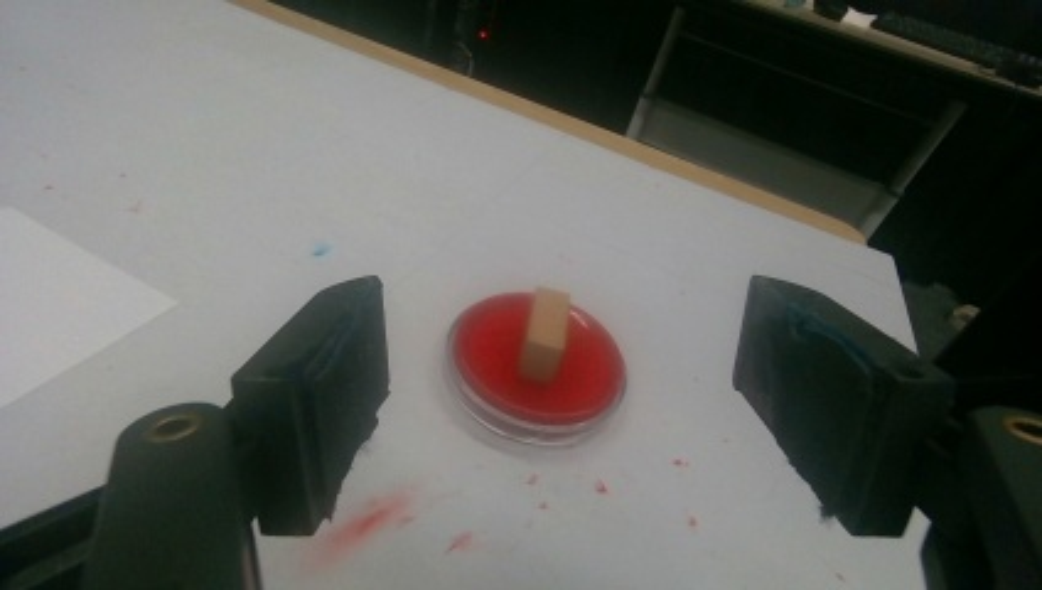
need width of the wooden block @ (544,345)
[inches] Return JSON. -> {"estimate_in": 0.6}
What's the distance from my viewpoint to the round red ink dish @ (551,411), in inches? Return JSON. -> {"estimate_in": 8.2}
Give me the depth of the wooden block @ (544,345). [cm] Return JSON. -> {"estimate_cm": 20.3}
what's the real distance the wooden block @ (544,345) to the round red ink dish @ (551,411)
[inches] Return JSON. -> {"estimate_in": 1.1}
